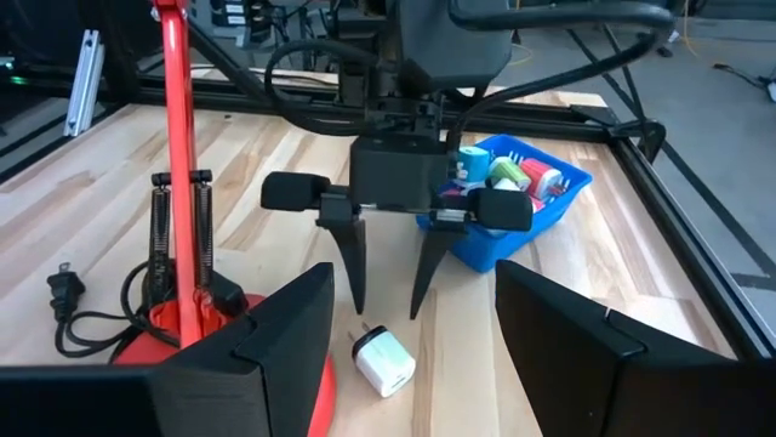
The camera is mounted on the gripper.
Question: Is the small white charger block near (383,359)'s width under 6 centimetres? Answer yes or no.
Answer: yes

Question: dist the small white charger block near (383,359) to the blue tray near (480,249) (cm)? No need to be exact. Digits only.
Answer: 14

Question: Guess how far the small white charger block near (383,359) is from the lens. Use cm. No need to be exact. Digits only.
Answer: 26

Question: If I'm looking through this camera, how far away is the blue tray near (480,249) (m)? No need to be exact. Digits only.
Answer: 0.35

